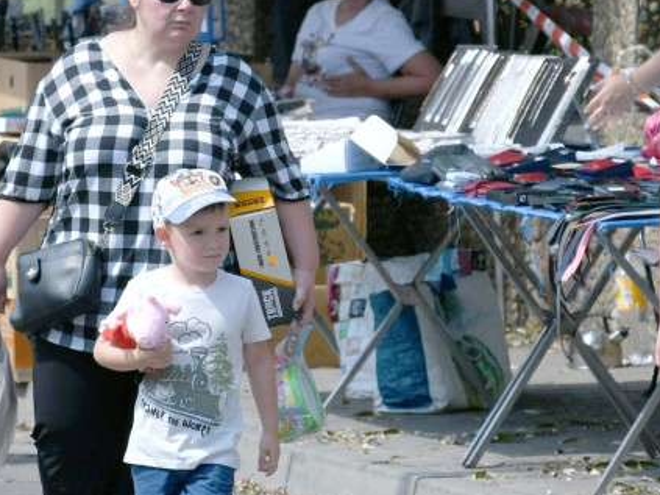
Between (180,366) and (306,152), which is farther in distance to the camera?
(306,152)

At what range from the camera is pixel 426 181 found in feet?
46.6

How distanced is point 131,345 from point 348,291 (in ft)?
22.0

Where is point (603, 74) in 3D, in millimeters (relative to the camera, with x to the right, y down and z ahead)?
(1163, -738, 18118)

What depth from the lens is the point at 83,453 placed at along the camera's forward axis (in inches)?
433

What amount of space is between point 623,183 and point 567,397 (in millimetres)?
3495

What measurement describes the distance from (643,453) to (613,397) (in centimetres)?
69

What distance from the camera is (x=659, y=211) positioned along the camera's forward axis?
1296 centimetres

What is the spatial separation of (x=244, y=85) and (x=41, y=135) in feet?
1.82

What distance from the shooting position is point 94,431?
36.1ft

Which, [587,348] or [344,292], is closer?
[587,348]

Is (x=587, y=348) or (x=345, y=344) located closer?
(x=587, y=348)

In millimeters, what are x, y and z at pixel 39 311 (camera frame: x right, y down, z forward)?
(-728, 161, 10667)

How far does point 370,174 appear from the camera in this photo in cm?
1487

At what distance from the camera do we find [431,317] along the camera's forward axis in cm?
1595

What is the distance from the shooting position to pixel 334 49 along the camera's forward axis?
1957 centimetres

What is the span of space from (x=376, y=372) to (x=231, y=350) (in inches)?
248

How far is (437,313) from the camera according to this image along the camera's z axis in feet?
53.9

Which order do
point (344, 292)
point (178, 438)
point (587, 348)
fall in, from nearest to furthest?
point (178, 438) → point (587, 348) → point (344, 292)

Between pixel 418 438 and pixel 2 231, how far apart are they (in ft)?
15.8

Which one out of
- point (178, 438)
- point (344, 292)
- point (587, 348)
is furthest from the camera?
point (344, 292)

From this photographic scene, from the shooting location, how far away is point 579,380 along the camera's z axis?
58.8ft

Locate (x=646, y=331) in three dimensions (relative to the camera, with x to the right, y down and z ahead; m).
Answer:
(1.39, 0.37, 18.71)
